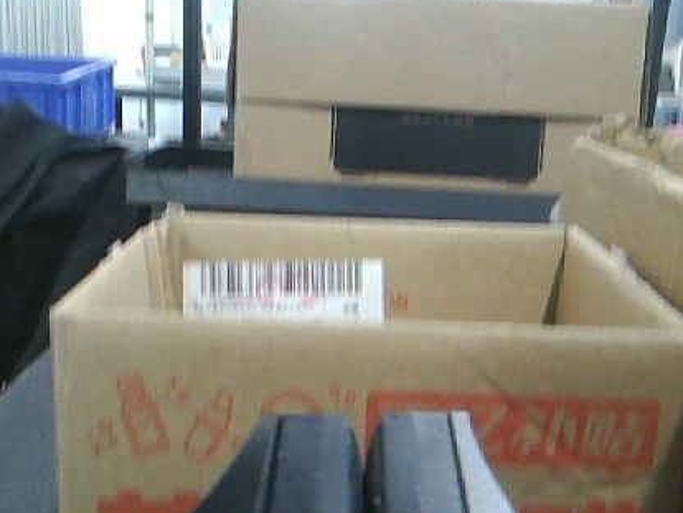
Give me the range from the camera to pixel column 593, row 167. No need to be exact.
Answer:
41 centimeters
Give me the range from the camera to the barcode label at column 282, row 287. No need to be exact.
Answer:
39 centimeters
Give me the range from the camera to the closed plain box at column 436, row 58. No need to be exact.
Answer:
87 centimeters
